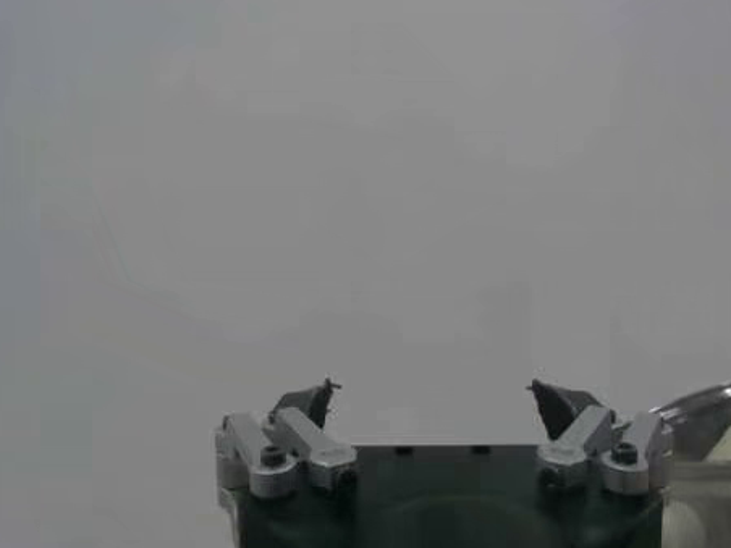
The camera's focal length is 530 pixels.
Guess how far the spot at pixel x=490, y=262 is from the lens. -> Its depth is about 66 cm.
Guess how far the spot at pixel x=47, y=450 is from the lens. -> Its depth is about 59 cm.
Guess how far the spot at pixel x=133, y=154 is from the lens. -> Its depth is about 63 cm.
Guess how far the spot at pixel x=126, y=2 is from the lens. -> Its depth is about 66 cm.
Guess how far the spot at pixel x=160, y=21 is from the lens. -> Its depth is about 66 cm.
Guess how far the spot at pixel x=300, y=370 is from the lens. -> Its depth is about 62 cm.
